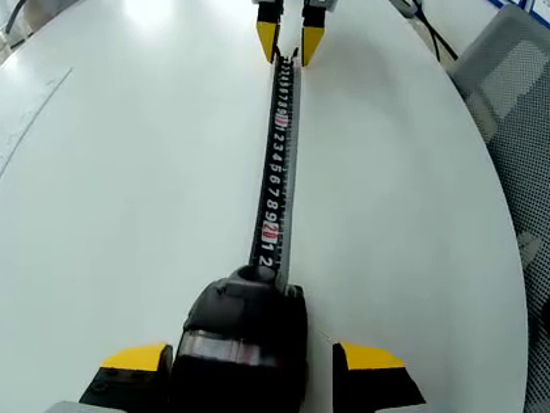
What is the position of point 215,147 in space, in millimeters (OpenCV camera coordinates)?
(-50, -50, 227)

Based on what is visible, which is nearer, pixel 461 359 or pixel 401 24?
pixel 461 359

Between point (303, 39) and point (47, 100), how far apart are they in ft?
1.27

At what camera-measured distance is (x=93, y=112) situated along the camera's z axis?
0.27 metres

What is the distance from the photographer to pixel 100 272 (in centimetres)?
17.2

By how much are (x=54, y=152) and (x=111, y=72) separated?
0.15m

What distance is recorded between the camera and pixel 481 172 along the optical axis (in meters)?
0.21

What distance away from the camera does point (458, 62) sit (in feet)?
0.90

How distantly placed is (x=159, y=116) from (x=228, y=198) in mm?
129

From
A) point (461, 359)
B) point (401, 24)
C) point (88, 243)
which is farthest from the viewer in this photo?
point (401, 24)

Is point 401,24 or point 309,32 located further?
point 401,24

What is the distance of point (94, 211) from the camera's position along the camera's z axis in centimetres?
19.8

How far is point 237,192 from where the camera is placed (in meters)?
0.20

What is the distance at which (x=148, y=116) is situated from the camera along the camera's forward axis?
9.96 inches

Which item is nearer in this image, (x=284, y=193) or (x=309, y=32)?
(x=284, y=193)

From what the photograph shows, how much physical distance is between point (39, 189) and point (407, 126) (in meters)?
0.38

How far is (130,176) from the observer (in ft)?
0.70

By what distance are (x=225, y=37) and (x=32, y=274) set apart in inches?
14.53

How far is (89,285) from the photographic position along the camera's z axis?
0.547 ft

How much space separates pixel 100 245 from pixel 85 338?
0.241 feet

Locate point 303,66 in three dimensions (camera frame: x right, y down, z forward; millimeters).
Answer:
(32, -154, 275)

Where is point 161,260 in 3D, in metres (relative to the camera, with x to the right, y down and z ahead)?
(-0.078, 0.037, 0.178)

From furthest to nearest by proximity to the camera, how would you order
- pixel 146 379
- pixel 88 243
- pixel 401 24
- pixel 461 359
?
pixel 401 24
pixel 88 243
pixel 461 359
pixel 146 379
